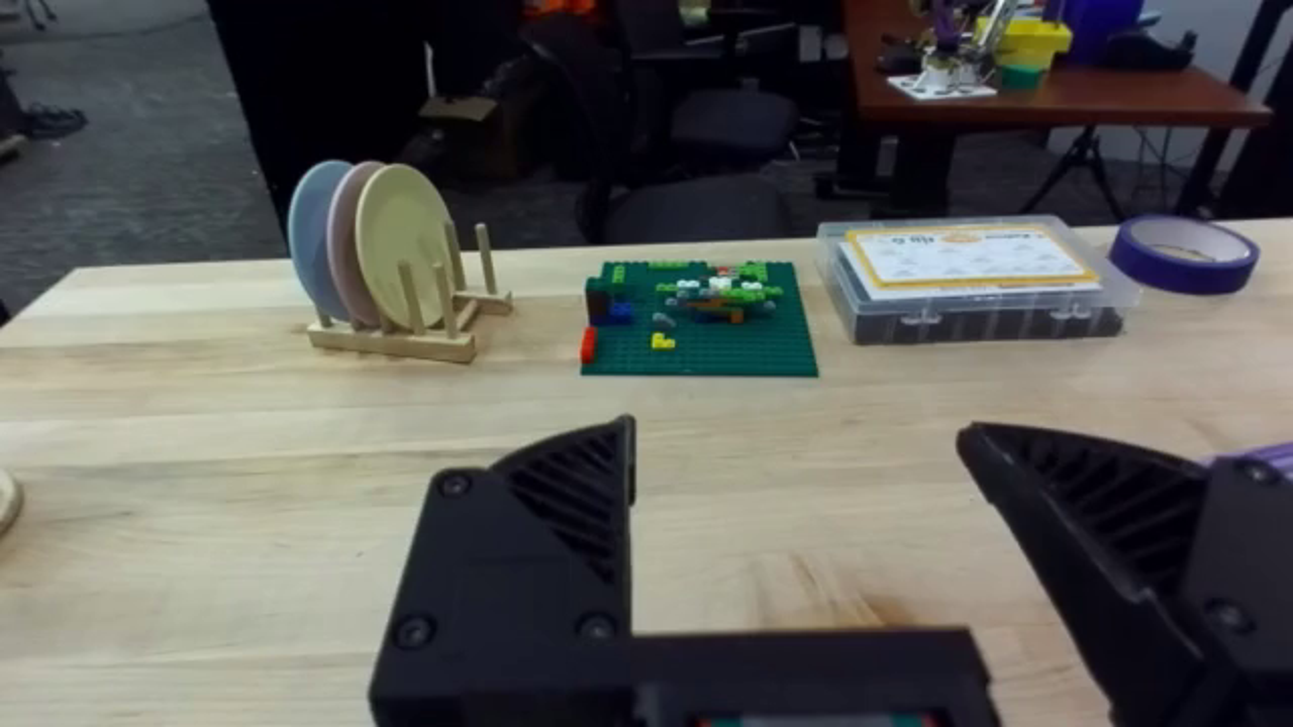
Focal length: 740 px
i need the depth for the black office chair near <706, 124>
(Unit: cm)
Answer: ~227.3 centimetres
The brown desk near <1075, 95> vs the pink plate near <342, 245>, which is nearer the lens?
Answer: The pink plate
